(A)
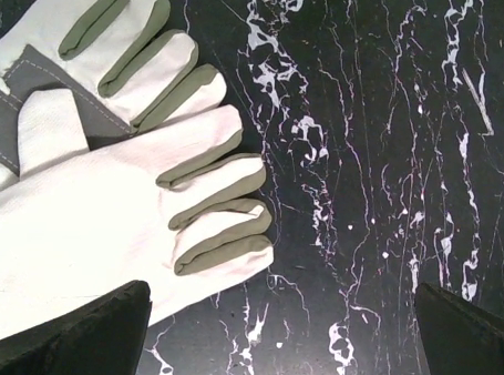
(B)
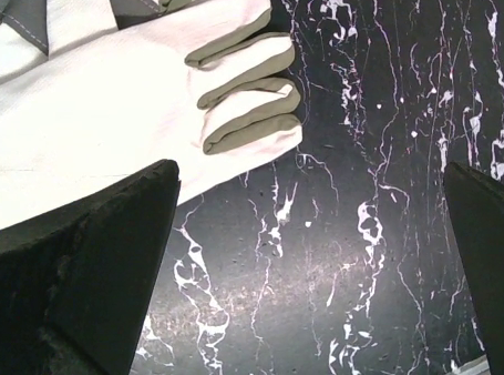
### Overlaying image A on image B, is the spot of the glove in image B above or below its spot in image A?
above

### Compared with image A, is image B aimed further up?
no

